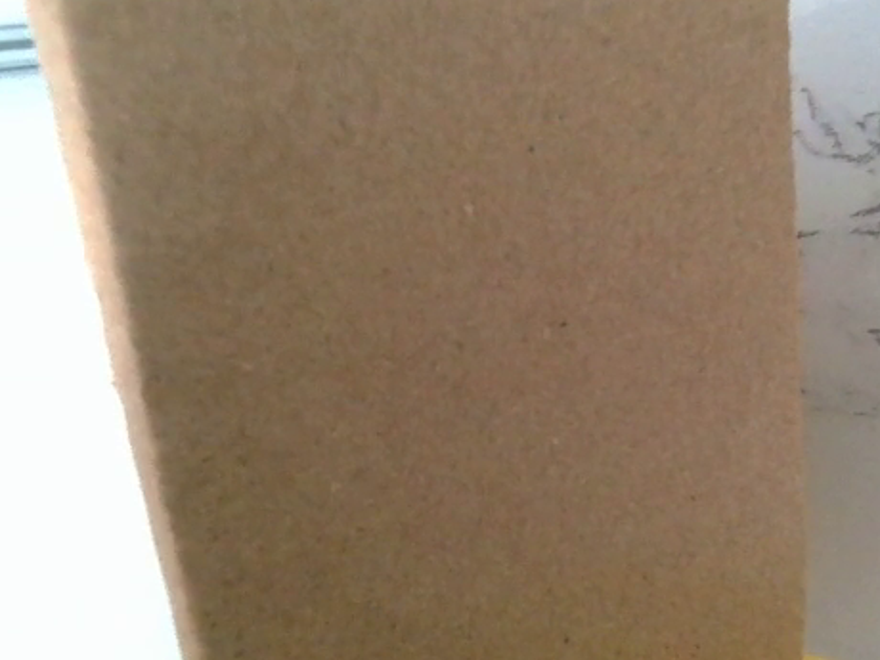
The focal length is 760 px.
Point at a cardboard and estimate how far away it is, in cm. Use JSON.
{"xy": [435, 194], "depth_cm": 5.4}
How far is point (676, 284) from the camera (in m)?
0.06
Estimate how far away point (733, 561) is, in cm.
6.8
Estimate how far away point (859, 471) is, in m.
0.13
